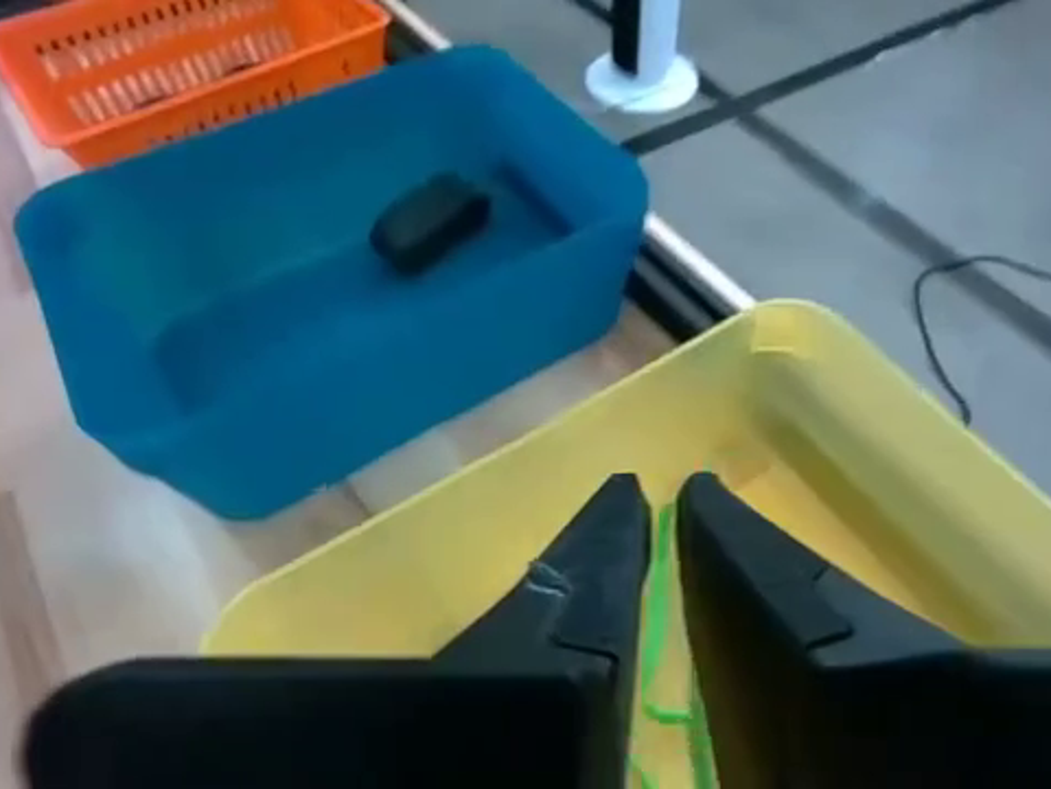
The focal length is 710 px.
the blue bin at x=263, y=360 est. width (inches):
7.3
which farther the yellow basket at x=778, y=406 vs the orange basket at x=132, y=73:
orange basket
